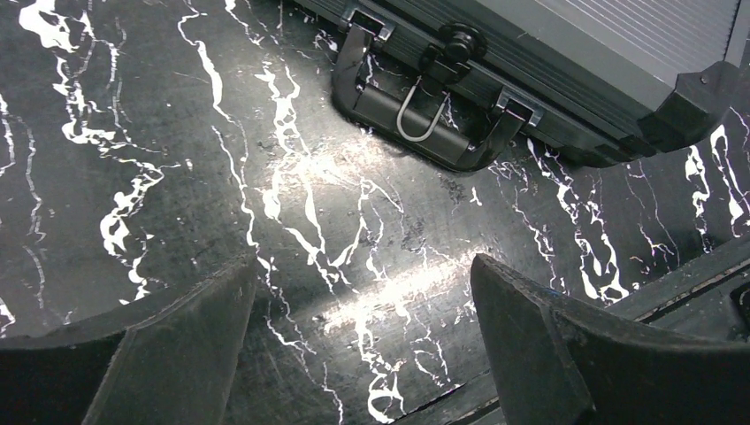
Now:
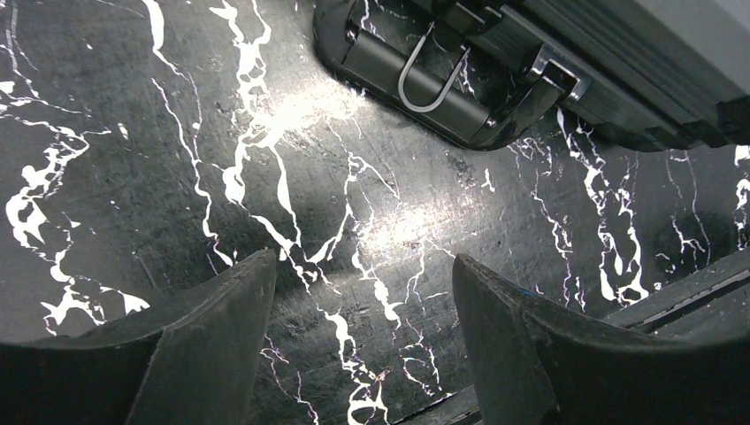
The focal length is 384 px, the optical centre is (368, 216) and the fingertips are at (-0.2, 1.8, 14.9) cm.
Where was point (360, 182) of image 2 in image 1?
[371, 200]
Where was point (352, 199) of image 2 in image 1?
[365, 214]
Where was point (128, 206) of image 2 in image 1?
[190, 222]
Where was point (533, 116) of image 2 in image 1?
[503, 140]
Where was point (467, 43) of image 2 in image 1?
[448, 90]
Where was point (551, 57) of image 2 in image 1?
[511, 96]
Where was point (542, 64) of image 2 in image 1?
[504, 100]
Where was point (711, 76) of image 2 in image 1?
[626, 101]
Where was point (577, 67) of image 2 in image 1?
[532, 102]
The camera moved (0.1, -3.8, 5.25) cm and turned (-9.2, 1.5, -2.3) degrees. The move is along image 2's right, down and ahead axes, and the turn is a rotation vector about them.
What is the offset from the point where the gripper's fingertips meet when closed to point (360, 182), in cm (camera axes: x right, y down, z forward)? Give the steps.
Same point in image 1: (371, 200)
Lens distortion: small
Corrected for the turn = (371, 200) rotated by (9.2, -1.5, 2.3) degrees = (363, 137)
Disparity in y = 137 - 182 = -45 px
Pixels from centre = 137 - 216 = -79 px
Depth = (focal length × move down - pixels from centre × move ahead) / disparity = (384 × (-3.8) - (-79) × 5.25) / (-45) = (-1459.2 - (-414.75)) / (-45) = -1044.45 / (-45) = 23.2 cm
Right of the camera = (x - centre x) × depth / focal length = (360 - 368) × 23.2 / 384 = -0.5 cm
Down from the camera = (y - centre y) × depth / focal length = (182 - 216) × 23.2 / 384 = -2.1 cm
Offset = (right, down, depth) - fingertips = (-0.5, -2.1, 23.2) - (-0.2, 1.8, 14.9) = (-0.3, -3.9, 8.3) cm
If I closed now, would that point be between the fingertips? no
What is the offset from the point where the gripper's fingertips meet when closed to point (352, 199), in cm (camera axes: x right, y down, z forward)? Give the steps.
Same point in image 1: (365, 214)
Lens distortion: small
Corrected for the turn = (365, 214) rotated by (9.2, -1.5, 2.3) degrees = (356, 151)
Disparity in y = 151 - 199 = -48 px
Pixels from centre = 151 - 216 = -65 px
Depth = (focal length × move down - pixels from centre × move ahead) / disparity = (384 × (-3.8) - (-65) × 5.25) / (-48) = (-1459.2 - (-341.25)) / (-48) = -1117.95 / (-48) = 23.3 cm
Right of the camera = (x - centre x) × depth / focal length = (352 - 368) × 23.3 / 384 = -1.0 cm
Down from the camera = (y - centre y) × depth / focal length = (199 - 216) × 23.3 / 384 = -1.0 cm
Offset = (right, down, depth) - fingertips = (-1.0, -1.0, 23.3) - (-0.2, 1.8, 14.9) = (-0.8, -2.8, 8.4) cm
If I closed now, would that point be between the fingertips? no
